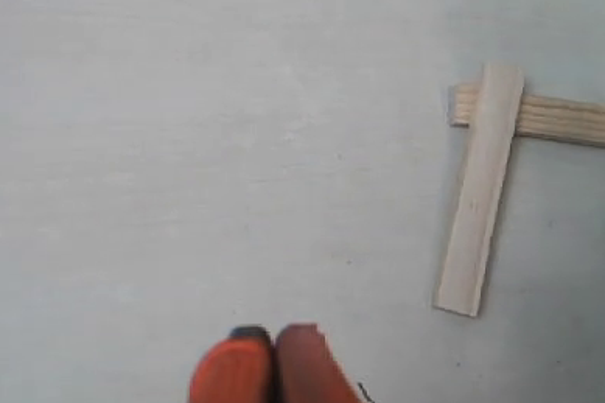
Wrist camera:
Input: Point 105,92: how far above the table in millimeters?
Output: Relative to the table, the height of point 105,92 is 0 millimeters.
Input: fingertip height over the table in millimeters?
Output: To bring its tips level with the table, the hand must descend 178 millimeters.
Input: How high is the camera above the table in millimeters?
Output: The lens's height over the table is 295 millimeters.
